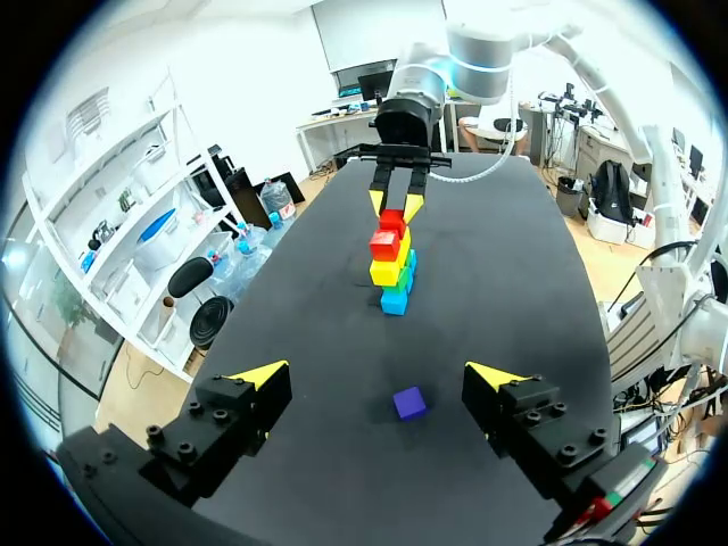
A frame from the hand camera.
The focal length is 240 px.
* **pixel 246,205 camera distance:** 1708 millimetres
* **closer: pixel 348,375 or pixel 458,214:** Pixel 348,375
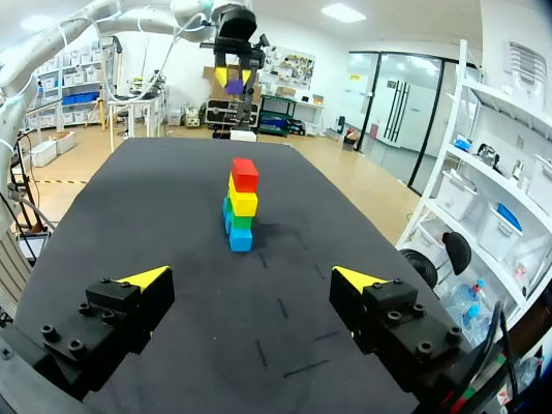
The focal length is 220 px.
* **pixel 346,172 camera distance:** 3033 millimetres
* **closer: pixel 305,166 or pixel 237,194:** Pixel 237,194
